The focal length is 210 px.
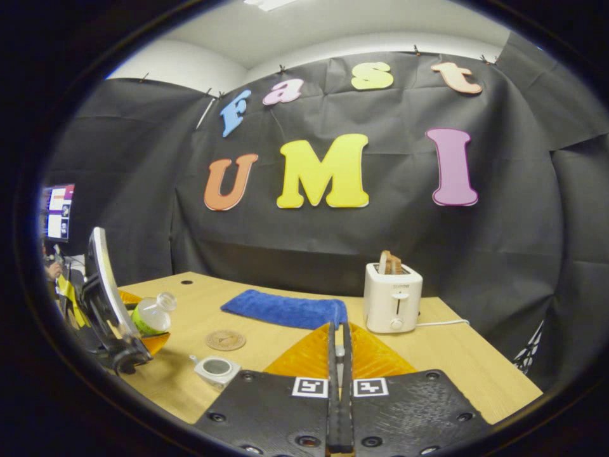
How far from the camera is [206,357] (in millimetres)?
296

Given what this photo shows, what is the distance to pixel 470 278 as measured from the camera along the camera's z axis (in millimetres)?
464

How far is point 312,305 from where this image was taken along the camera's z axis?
0.57m

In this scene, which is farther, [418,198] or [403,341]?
[418,198]

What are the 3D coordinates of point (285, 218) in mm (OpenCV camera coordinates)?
(-70, -44, 753)

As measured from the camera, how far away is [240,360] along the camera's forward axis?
30.7cm

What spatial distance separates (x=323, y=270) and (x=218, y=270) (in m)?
0.52

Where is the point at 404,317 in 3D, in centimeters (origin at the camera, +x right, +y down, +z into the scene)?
(21.8, 23.2, 37.9)

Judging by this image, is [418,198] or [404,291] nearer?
[404,291]

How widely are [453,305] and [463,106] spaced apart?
0.83m

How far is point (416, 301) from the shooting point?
0.38 metres

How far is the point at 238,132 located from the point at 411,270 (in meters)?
1.03

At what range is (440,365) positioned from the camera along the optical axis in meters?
0.23

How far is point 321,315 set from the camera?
51.2 centimetres

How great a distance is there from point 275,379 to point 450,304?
699 mm

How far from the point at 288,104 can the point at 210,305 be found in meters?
0.99

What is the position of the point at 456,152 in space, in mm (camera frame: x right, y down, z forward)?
(465, -282, 468)

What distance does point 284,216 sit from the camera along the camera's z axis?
29.75 inches

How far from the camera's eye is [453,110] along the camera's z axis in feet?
1.54

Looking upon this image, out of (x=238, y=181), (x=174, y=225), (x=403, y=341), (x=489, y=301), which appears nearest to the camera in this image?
(x=403, y=341)

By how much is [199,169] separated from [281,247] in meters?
0.72

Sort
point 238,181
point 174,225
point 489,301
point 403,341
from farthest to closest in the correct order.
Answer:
1. point 174,225
2. point 238,181
3. point 489,301
4. point 403,341

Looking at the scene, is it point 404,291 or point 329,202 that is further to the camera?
point 329,202
